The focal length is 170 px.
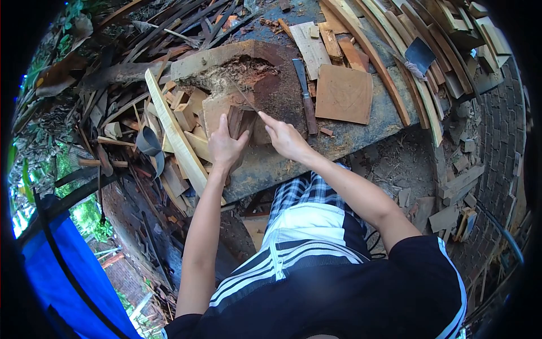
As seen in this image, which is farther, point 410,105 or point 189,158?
point 189,158

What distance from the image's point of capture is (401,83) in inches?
17.32

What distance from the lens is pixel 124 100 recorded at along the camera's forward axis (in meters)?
1.021

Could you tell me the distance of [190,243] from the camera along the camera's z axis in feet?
0.934

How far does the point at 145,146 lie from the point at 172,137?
0.185 metres

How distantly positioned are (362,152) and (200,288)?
1.193 m

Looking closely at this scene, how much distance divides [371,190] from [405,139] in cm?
111.7

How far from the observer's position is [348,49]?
0.424 metres

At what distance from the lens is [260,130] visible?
19.48 inches

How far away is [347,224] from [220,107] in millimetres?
467

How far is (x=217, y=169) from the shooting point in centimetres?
36.7

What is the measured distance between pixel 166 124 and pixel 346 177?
686 millimetres

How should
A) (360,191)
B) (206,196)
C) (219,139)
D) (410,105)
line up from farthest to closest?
(410,105), (219,139), (206,196), (360,191)

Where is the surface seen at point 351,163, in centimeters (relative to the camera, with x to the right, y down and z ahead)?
(55.4, -4.5, 114.2)

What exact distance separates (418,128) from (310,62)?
3.419ft

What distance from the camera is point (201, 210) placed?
32.1 centimetres

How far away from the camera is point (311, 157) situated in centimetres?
32.6

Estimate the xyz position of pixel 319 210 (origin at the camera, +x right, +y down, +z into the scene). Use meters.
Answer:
(0.104, 0.090, 0.375)

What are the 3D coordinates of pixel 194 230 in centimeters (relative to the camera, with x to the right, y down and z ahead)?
(-15.4, 11.7, 30.0)

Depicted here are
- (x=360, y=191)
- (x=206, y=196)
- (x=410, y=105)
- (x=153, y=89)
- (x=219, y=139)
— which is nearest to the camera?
(x=360, y=191)

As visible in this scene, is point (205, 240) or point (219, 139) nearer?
point (205, 240)

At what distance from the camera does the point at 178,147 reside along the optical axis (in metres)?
0.649

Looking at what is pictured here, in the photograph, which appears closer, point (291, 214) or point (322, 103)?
point (291, 214)
